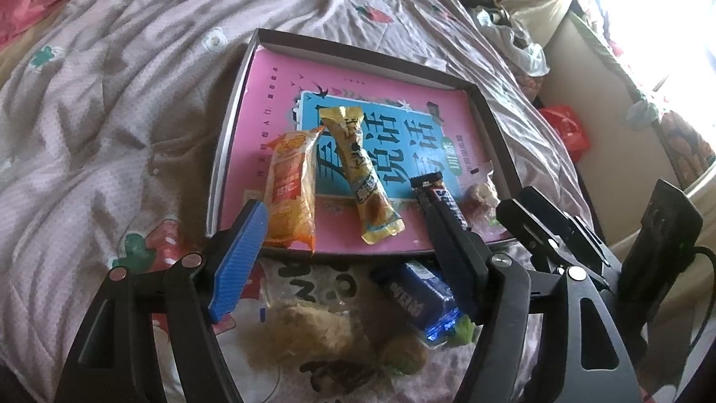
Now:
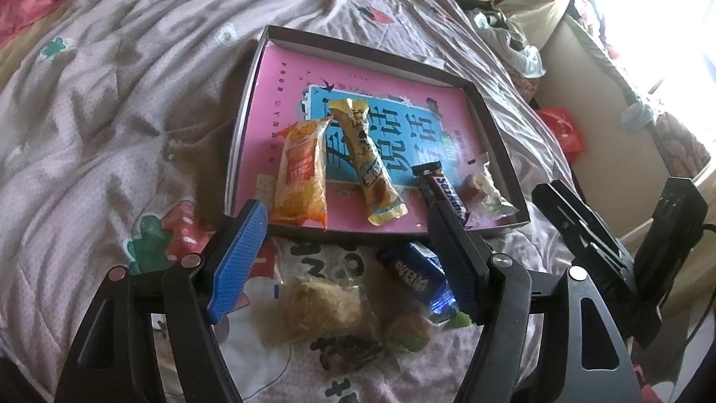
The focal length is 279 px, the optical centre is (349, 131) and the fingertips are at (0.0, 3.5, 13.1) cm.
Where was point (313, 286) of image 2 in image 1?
[300, 311]
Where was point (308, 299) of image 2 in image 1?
[295, 324]
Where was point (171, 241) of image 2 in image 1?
[154, 262]
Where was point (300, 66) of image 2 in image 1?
[292, 70]
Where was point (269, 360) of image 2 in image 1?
[257, 382]
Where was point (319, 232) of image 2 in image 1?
[307, 254]
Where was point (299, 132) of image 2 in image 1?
[287, 145]
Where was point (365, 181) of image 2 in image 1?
[359, 196]
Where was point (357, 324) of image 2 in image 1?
[348, 349]
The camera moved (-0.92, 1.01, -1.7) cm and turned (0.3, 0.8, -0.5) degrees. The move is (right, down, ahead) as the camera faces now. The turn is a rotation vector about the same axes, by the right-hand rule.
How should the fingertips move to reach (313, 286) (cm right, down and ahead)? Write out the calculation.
Same point in image 1: (300, 311)
Lens distortion: too large to triangulate
Estimated depth ≈ 15.5 cm
Right of the camera ≈ -2.3 cm
Down from the camera ≈ 9.7 cm
Offset = (right, down, depth) - fingertips = (-2.3, 9.7, 15.5) - (0.0, 3.5, 13.1) = (-2.3, 6.2, 2.4) cm
Between the fingers? no
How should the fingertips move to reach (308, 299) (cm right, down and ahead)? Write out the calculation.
Same point in image 1: (295, 324)
Lens distortion: too large to triangulate
Estimated depth ≈ 14.9 cm
Right of the camera ≈ -2.6 cm
Down from the camera ≈ 10.4 cm
Offset = (right, down, depth) - fingertips = (-2.6, 10.4, 14.9) - (0.0, 3.5, 13.1) = (-2.6, 6.9, 1.8) cm
Between the fingers? no
